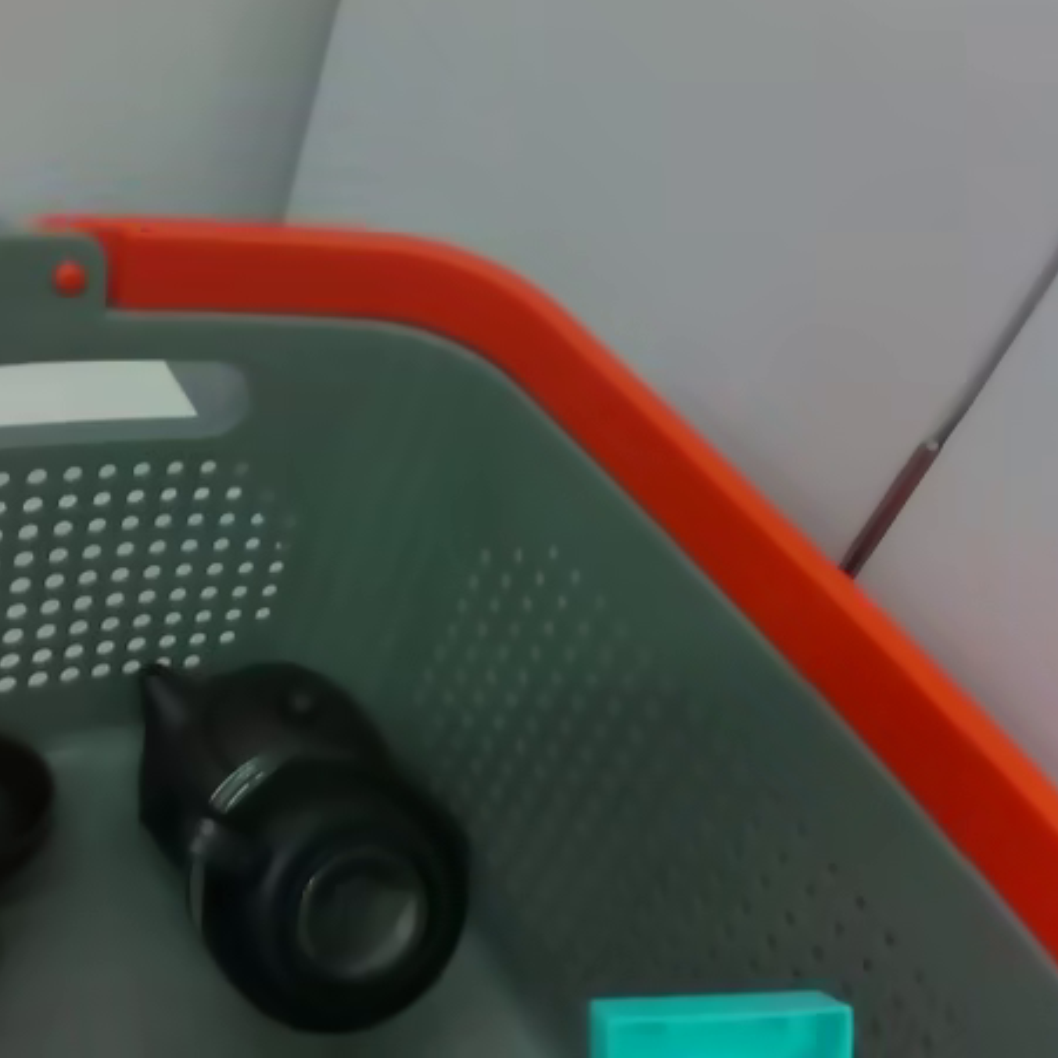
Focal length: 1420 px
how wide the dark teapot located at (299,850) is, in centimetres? 6.8cm
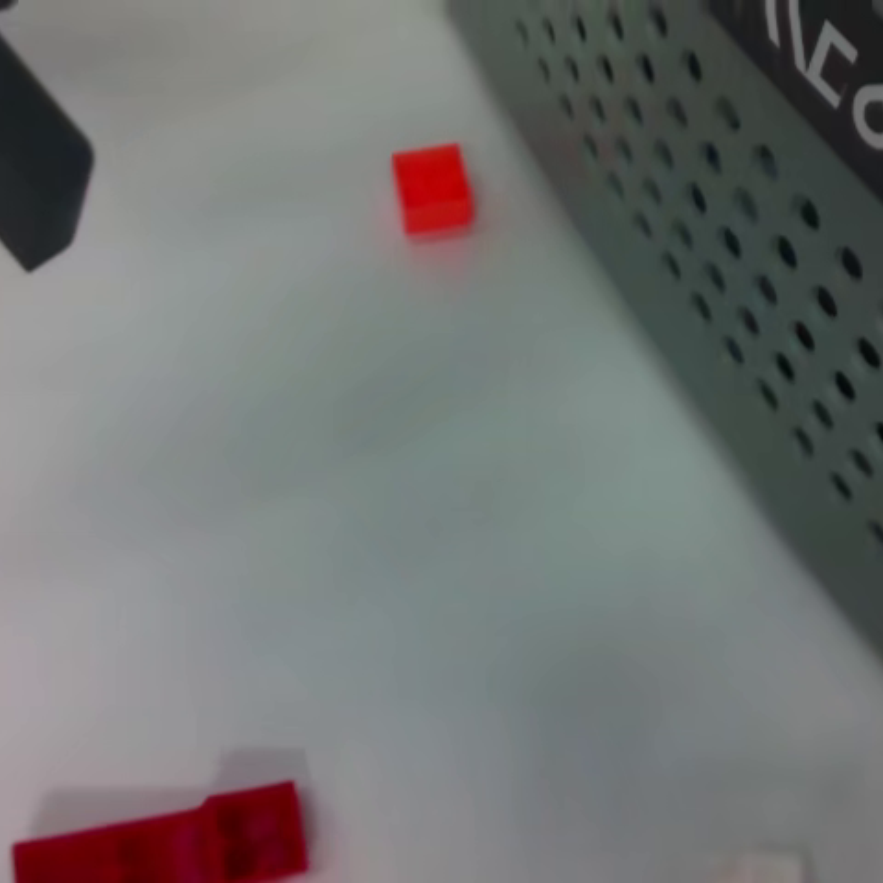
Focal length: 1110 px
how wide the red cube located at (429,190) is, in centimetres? 1.6cm
